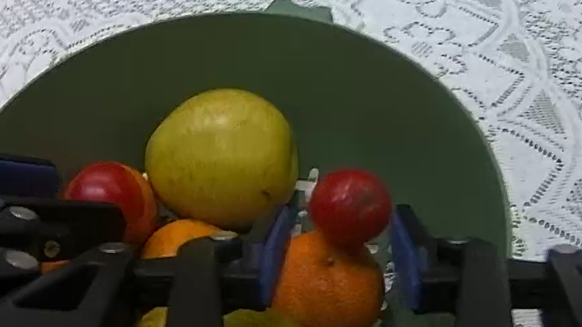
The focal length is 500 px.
Which arrow key, left or right, moves a cursor on this image from the small red fruit @ (349, 206) toward the yellow fruit @ (220, 158)?
Left
False or true: from the camera, it is false that the small red fruit @ (349, 206) is right of the yellow fruit @ (220, 158)?
False
